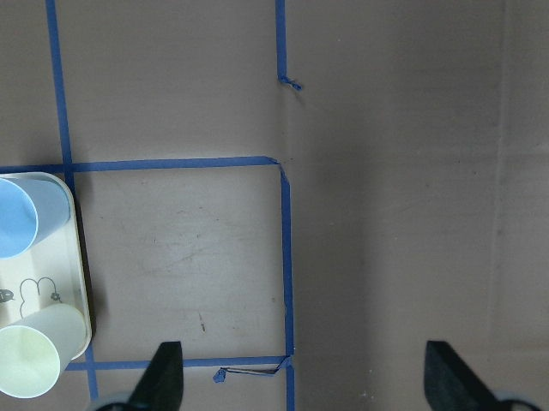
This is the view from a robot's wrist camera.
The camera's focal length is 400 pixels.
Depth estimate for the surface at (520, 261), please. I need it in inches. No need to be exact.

About 18 inches.

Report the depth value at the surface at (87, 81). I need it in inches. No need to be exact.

I'd say 17 inches.

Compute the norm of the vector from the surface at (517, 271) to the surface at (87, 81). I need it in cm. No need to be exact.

It comes to 53 centimetres.

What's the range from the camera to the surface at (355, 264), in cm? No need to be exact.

Roughly 46 centimetres.

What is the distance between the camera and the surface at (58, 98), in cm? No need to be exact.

That's 43 centimetres.

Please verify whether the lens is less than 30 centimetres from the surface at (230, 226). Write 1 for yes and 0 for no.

0

